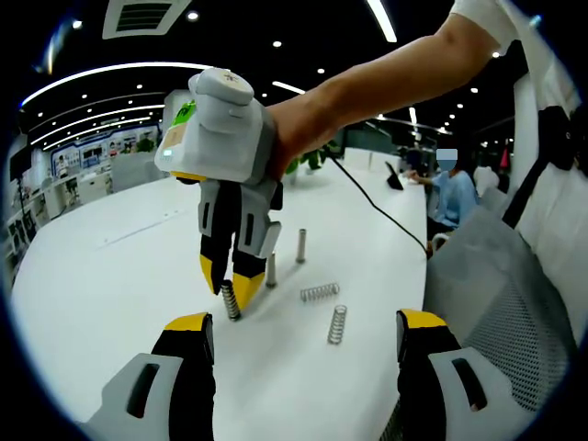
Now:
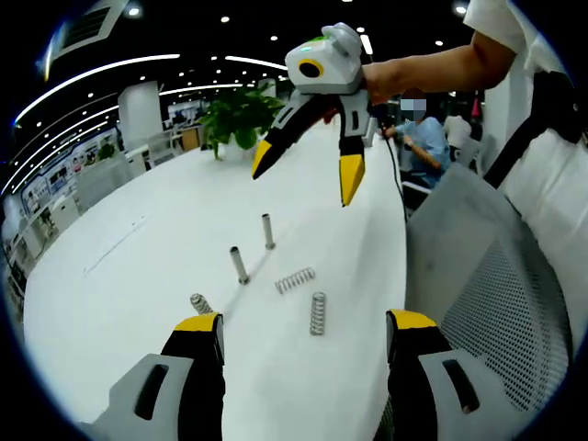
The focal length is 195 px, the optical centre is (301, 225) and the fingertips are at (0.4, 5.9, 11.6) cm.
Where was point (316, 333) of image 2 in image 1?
[334, 342]
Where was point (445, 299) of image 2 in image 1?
[463, 329]
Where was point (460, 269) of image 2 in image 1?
[475, 301]
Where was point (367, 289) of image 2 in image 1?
[387, 307]
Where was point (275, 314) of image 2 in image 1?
[296, 320]
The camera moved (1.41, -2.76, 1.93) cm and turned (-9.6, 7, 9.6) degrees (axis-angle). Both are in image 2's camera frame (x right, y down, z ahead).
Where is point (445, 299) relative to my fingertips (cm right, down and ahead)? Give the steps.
In image 1: (463, 329)
Lens distortion: too large to triangulate
Depth ≈ 19.1 cm
Right of the camera ≈ 18.9 cm
Down from the camera ≈ 9.8 cm
Offset = (right, down, depth) - fingertips = (18.9, 9.8, 19.1) - (0.4, 5.9, 11.6) = (18.5, 3.9, 7.5) cm
Between the fingers? no
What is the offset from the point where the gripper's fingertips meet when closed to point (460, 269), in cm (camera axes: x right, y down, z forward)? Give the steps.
In image 1: (475, 301)
Lens distortion: too large to triangulate
Depth ≈ 18.8 cm
Right of the camera ≈ 20.9 cm
Down from the camera ≈ 5.9 cm
Offset = (right, down, depth) - fingertips = (20.9, 5.9, 18.8) - (0.4, 5.9, 11.6) = (20.5, 0.0, 7.2) cm
Between the fingers? no
